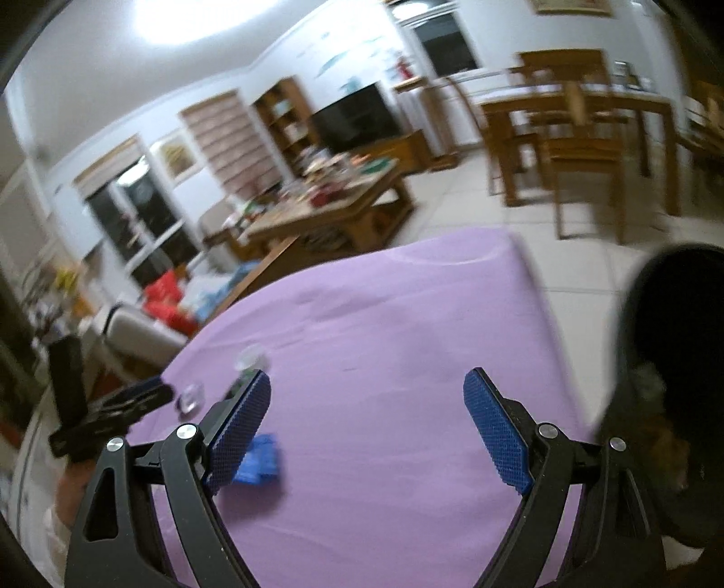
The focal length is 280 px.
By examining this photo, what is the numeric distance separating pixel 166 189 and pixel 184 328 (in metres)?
2.87

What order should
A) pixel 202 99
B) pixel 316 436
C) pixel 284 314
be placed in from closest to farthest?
pixel 316 436
pixel 284 314
pixel 202 99

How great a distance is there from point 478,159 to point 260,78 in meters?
3.55

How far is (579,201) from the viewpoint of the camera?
1357 millimetres

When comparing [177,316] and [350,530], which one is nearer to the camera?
[350,530]

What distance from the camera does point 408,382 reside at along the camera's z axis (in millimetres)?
205

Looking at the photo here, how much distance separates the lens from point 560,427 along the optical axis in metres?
0.12

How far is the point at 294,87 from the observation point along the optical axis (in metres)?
3.02

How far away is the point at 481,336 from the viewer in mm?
204

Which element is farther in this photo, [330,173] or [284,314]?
[330,173]

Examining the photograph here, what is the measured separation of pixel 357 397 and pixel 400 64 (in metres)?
3.25

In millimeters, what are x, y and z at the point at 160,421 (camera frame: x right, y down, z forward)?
(-291, 170, 296)

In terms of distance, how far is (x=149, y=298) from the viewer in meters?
2.10

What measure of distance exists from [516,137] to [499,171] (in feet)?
1.21

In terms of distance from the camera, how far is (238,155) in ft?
10.94

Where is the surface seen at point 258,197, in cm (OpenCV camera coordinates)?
(-140.6, -139.9, 336.1)

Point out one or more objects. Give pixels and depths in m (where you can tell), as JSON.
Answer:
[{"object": "blue wrapper", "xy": [261, 459], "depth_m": 0.183}, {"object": "black trash bin", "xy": [670, 351]}]

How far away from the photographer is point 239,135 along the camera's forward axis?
10.773ft
